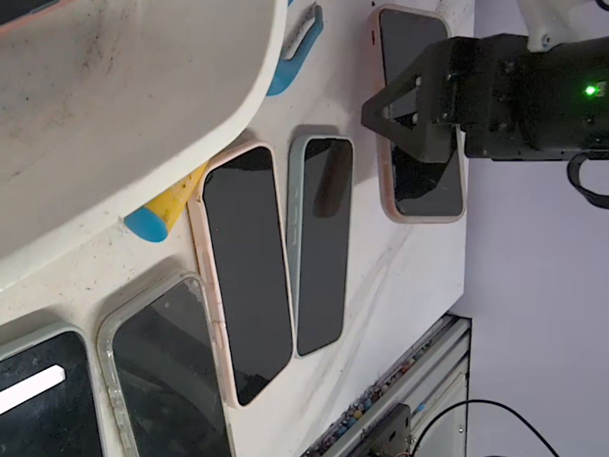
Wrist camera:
Which is farther out, the surface at column 163, row 407 or the surface at column 217, row 36? Return JSON.
Answer: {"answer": "surface at column 163, row 407"}
which is nearer, the surface at column 447, row 92 or the surface at column 562, row 235
Return JSON.
Answer: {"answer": "surface at column 447, row 92"}
Is the surface at column 233, row 207 at less than 40cm from the camera? Return JSON.
Answer: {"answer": true}
Compared with the surface at column 13, row 86, is the surface at column 364, row 238 farther from the camera? Return JSON.
Answer: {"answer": true}
The surface at column 217, row 36 is how far from the surface at column 364, row 238, in centimeters? Roughly is fine. Return JSON.
Answer: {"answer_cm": 30}
How far do you reckon the surface at column 562, row 235 is from the surface at column 233, row 207, in centimeters? Roughly is fine. Return JSON.
Answer: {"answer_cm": 51}
